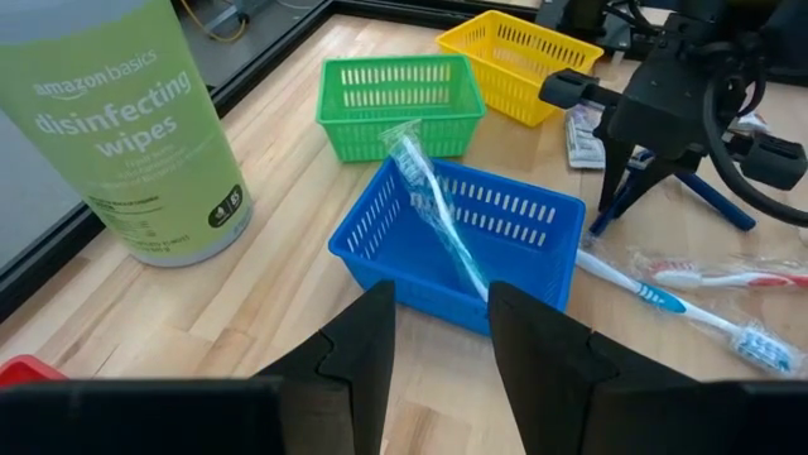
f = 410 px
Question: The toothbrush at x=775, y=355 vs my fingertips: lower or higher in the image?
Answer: Lower.

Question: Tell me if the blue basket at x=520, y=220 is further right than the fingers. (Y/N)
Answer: Y.

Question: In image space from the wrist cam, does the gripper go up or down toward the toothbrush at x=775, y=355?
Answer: Down.

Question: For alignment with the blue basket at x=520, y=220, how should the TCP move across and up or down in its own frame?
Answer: 7.9 centimetres right / 4.7 centimetres down.

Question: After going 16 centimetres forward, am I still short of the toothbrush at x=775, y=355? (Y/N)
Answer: N.

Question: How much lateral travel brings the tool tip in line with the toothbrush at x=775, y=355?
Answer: 23.6 centimetres right.

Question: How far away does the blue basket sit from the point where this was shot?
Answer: ~32.3 centimetres.

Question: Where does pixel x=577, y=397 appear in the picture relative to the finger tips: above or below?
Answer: Below.

